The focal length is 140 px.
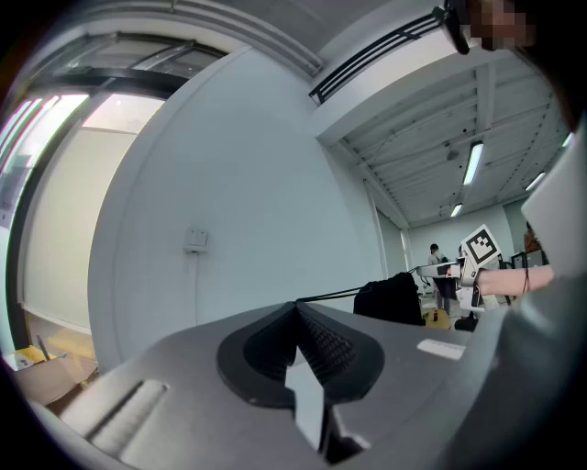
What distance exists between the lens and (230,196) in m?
0.581

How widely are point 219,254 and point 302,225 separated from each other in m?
0.489

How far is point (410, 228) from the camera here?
4233 mm

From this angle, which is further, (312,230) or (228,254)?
(312,230)

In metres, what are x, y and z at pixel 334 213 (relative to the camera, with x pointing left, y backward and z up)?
(-0.344, -1.097, 0.163)

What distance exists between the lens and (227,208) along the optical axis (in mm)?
563

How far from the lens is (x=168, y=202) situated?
41.1 centimetres

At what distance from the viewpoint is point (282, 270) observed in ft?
2.167

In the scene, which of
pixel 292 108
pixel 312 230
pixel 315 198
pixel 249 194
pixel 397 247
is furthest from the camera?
pixel 397 247

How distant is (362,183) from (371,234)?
859 millimetres

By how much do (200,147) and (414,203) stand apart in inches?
180.24

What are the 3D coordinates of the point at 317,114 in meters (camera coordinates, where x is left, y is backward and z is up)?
(-0.294, -1.289, 1.378)

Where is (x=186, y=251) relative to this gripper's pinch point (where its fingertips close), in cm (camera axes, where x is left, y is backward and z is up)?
(38.8, -31.4, -1.1)

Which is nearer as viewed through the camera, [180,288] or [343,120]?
[180,288]

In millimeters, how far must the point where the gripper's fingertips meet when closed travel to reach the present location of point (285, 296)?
581

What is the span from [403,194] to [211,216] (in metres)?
3.824

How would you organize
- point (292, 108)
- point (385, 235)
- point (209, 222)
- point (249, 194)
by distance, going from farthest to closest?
point (385, 235) > point (292, 108) > point (249, 194) > point (209, 222)

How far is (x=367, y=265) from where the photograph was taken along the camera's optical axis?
1308 millimetres

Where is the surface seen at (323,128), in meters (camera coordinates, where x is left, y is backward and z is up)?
(-0.317, -1.199, 1.070)

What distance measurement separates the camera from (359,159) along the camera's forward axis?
1.720 m

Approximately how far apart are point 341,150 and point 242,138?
1.282m

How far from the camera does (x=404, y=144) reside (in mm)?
1467

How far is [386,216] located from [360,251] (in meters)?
2.862

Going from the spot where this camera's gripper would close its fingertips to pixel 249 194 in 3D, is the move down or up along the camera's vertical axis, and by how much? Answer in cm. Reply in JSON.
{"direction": "up", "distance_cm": 24.6}

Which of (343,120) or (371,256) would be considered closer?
(343,120)

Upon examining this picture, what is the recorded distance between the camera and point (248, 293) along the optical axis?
20.72 inches

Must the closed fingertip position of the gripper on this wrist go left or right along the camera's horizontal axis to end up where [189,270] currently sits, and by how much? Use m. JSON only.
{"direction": "left", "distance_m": 0.374}
